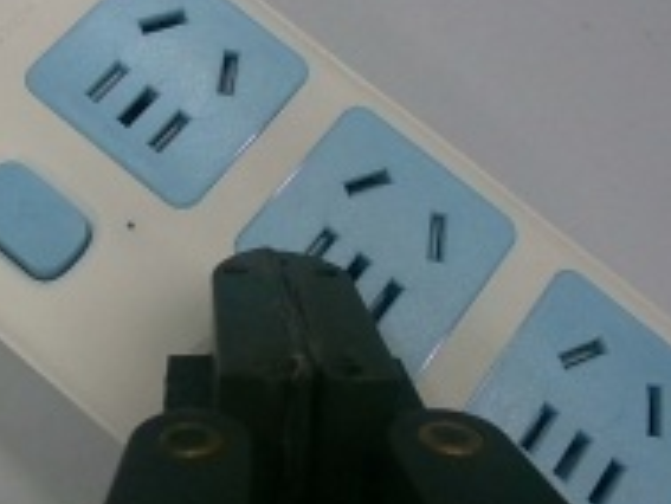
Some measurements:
[request] Checking: how far is the point at [94, 214] from my camera right now?
[reply] about 11 centimeters
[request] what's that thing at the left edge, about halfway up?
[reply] a rounded blue button or switch
[request] what is distance of the point at [576, 502] to the camera
[reply] about 12 centimeters
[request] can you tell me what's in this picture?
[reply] a dark gripper is held over a white power strip with light blue socket panels and a blue button on a plain grey surface.
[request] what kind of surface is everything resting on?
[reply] a plain grey surface
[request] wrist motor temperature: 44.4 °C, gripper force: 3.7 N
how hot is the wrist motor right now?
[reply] the wrist motor is at 44.4 °c.
